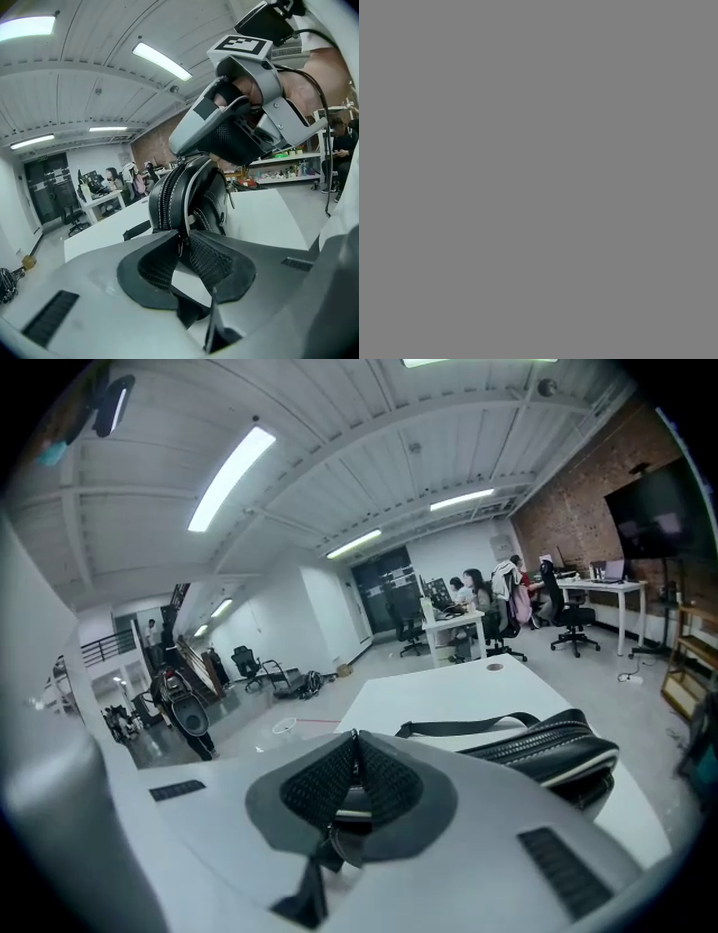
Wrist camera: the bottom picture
How far is the point at (348,635) from where the picture was taken? Answer in a sentence. The scene depth at the point at (348,635) is 4.11 meters.
How far is the point at (249,555) from where the picture was taken? Answer in a sentence. The scene depth at the point at (249,555) is 2.65 meters.
How far is the point at (454,531) from where the picture was taken? Answer in a sentence. The scene depth at the point at (454,531) is 3.40 meters.
